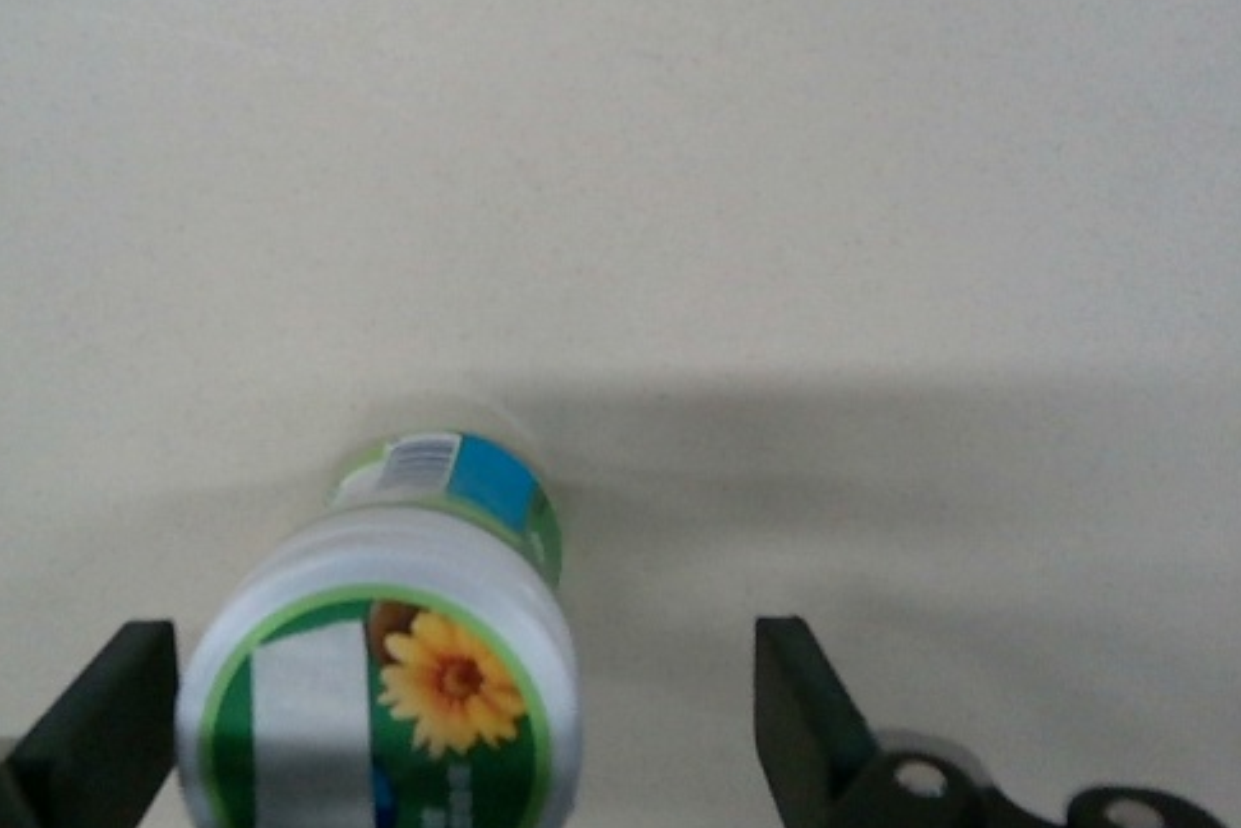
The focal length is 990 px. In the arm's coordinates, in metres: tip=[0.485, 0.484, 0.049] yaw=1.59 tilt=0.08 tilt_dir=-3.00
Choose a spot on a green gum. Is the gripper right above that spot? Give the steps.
Green gum: at (389, 704)
Going straight down, the gripper lands at: (471, 625)
Error right in the image ≈ -0.009 m
Error up in the image ≈ 0.000 m
Image right, in the arm's axes = (cos(yaw), sin(yaw)) = (cos(1.59), sin(1.59)) = (-0.019, 1.000)
Image up, in the arm's axes = (-sin(yaw), cos(yaw)) = (-1.000, -0.019)
Move = error right × image right + error up × image up = -0.009 × (-0.019, 1.000) + 0.000 × (-1.000, -0.019) = (0.000, -0.009) m
New position = tip + move = (0.485, 0.484) + (0.000, -0.009) = (0.485, 0.475) m
Distance to move = √(0.000² + (-0.009)²) = 0.009 m
Lined up (within 0.02 m)? 0.009 < 0.02, so yes
